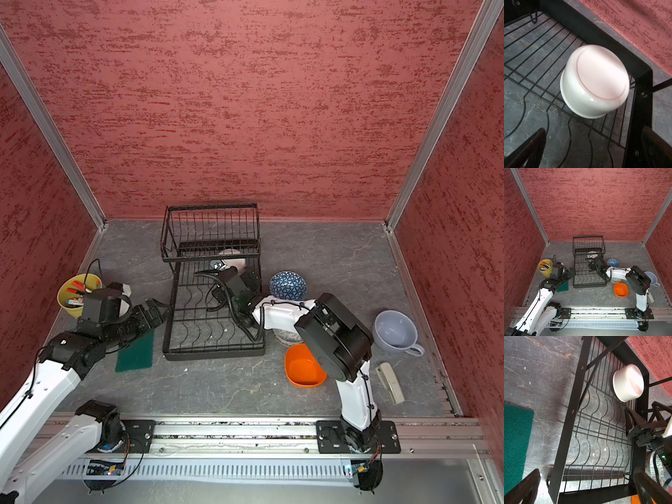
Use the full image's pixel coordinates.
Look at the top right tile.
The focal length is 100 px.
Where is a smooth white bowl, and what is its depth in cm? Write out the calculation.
Pixel: (595, 81)
Edge pixels: (575, 49), (609, 111)
Apparent size = sqrt((609 - 575)**2 + (111 - 49)**2) = 71 px
Actual size ~ 9.3 cm
Depth = focal length * actual size / apparent size = 100 * 9.3 / 71 = 13.1 cm
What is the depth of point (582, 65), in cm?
13.6
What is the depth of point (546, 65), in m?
0.195
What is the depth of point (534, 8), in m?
0.206
